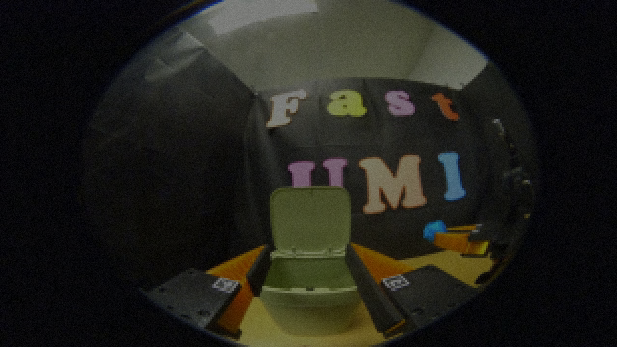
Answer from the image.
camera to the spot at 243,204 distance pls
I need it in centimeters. 82.5
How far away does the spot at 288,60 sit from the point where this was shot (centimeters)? 149.7
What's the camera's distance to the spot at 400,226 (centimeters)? 61.6
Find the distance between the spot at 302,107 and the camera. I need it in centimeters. 85.9
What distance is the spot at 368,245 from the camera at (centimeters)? 64.4
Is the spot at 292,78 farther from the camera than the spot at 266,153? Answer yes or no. Yes.
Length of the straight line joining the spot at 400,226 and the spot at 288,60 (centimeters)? 232.7
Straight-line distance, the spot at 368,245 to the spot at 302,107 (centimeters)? 94.7
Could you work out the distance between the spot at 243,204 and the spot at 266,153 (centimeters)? 36.3
